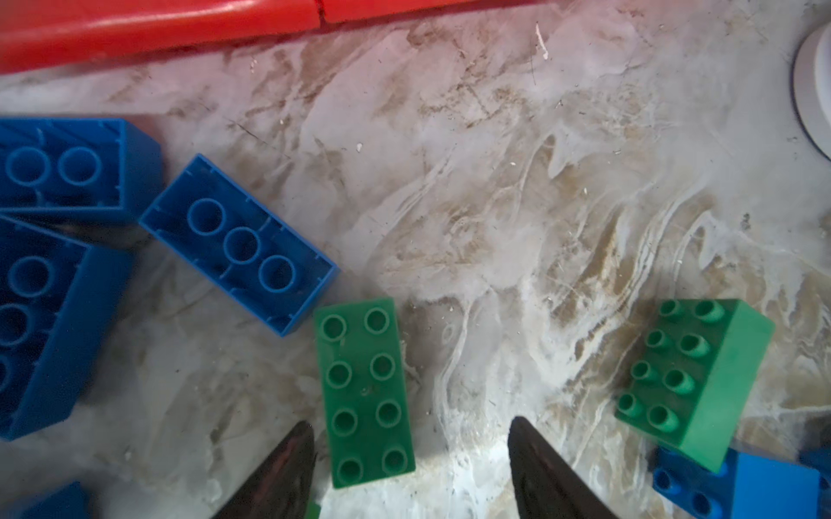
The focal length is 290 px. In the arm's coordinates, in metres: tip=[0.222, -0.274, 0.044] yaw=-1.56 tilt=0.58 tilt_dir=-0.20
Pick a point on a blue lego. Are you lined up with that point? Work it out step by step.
Blue lego: at (240, 245)
Where the gripper would land: (401, 422)
Gap right in the picture ~ -0.061 m
Gap up in the picture ~ 0.062 m
Picture right, in the arm's axes = (cos(yaw), sin(yaw)) = (cos(-1.56), sin(-1.56)) = (0.011, -1.000)
Picture up, in the arm's axes = (-sin(yaw), cos(yaw)) = (1.000, 0.011)
Move = gap right * picture right + gap up * picture up = -0.061 * (0.011, -1.000) + 0.062 * (1.000, 0.011) = (0.061, 0.062) m
New position = tip + move = (0.222, -0.274) + (0.061, 0.062) = (0.283, -0.212) m
Distance to move = sqrt(0.061**2 + 0.062**2) = 0.087 m
Lined up (within 0.02 m)? 0.087 >= 0.02, so no
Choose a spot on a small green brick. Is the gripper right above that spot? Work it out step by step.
Small green brick: at (356, 328)
Where the gripper would land: (401, 422)
Gap right in the picture ~ -0.017 m
Gap up in the picture ~ 0.032 m
Picture right, in the arm's axes = (cos(yaw), sin(yaw)) = (cos(-1.56), sin(-1.56)) = (0.011, -1.000)
Picture up, in the arm's axes = (-sin(yaw), cos(yaw)) = (1.000, 0.011)
Move = gap right * picture right + gap up * picture up = -0.017 * (0.011, -1.000) + 0.032 * (1.000, 0.011) = (0.032, 0.017) m
New position = tip + move = (0.222, -0.274) + (0.032, 0.017) = (0.254, -0.257) m
Distance to move = sqrt(0.032**2 + 0.017**2) = 0.036 m
Lined up (within 0.02 m)? 0.036 >= 0.02, so no
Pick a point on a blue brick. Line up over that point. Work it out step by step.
Blue brick: at (728, 491)
Where the gripper would land: (401, 422)
Gap right in the picture ~ 0.132 m
Gap up in the picture ~ -0.028 m
Picture right, in the arm's axes = (cos(yaw), sin(yaw)) = (cos(-1.56), sin(-1.56)) = (0.011, -1.000)
Picture up, in the arm's axes = (-sin(yaw), cos(yaw)) = (1.000, 0.011)
Move = gap right * picture right + gap up * picture up = 0.132 * (0.011, -1.000) + (-0.028) * (1.000, 0.011) = (-0.027, -0.132) m
New position = tip + move = (0.222, -0.274) + (-0.027, -0.132) = (0.195, -0.406) m
Distance to move = sqrt((-0.027)**2 + (-0.132)**2) = 0.135 m
Already lined up (within 0.02 m)? 0.135 >= 0.02, so no
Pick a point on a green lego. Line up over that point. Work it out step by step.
Green lego: at (694, 373)
Where the gripper would land: (401, 422)
Gap right in the picture ~ 0.124 m
Gap up in the picture ~ 0.014 m
Picture right, in the arm's axes = (cos(yaw), sin(yaw)) = (cos(-1.56), sin(-1.56)) = (0.011, -1.000)
Picture up, in the arm's axes = (-sin(yaw), cos(yaw)) = (1.000, 0.011)
Move = gap right * picture right + gap up * picture up = 0.124 * (0.011, -1.000) + 0.014 * (1.000, 0.011) = (0.015, -0.124) m
New position = tip + move = (0.222, -0.274) + (0.015, -0.124) = (0.237, -0.398) m
Distance to move = sqrt(0.015**2 + (-0.124)**2) = 0.125 m
Already lined up (within 0.02 m)? 0.125 >= 0.02, so no
